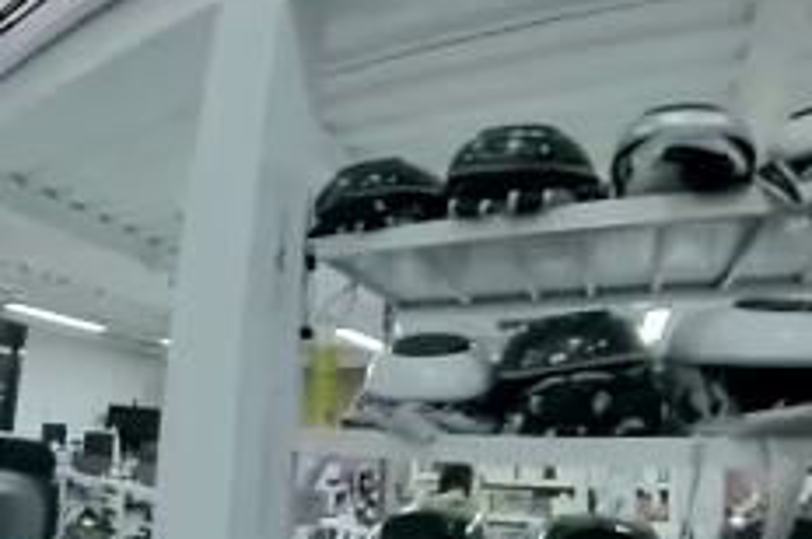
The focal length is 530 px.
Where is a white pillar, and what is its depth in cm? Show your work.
Location: (232, 362)
Opposite edges: (161, 408), (297, 416)
Apparent size = sqrt((297 - 161)^2 + (416 - 408)^2) = 136 px
True size: about 30.0 cm
Distance = focal length * true size / apparent size = 530 * 30.0 / 136 = 116.9 cm
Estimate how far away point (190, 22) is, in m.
1.464
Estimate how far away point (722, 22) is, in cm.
151.2
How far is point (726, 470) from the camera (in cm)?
70.0
